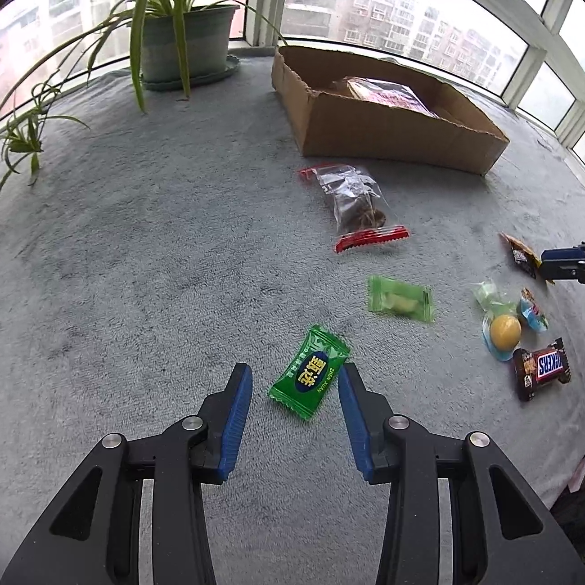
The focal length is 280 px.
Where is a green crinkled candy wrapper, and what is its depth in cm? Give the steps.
Location: (306, 378)
Edge pixels: (292, 359), (330, 384)
Size in the image = √((330 − 292)² + (384 − 359)²) = 45 px
Actual size ≈ 2.3 cm
Depth = focal length × actual size ÷ size in the image = 280 × 2.3 ÷ 45 = 14.3 cm
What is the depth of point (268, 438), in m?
0.123
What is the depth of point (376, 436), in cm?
7.0
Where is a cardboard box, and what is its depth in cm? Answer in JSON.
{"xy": [331, 124], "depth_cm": 18.5}
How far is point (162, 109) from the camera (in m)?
0.237
